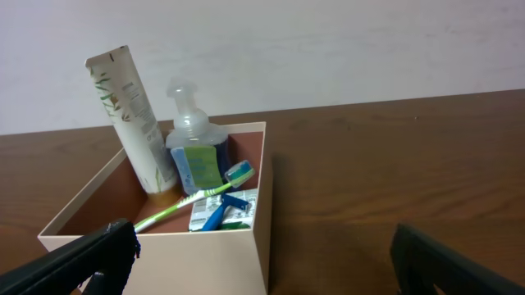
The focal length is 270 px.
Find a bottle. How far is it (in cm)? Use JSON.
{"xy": [198, 140], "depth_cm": 31.3}
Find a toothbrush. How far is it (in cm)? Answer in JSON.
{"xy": [239, 173], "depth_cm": 33.4}
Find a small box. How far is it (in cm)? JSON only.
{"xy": [208, 262], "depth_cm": 21.9}
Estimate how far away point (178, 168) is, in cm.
33.7
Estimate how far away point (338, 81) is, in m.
0.578
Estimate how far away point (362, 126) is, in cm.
49.6
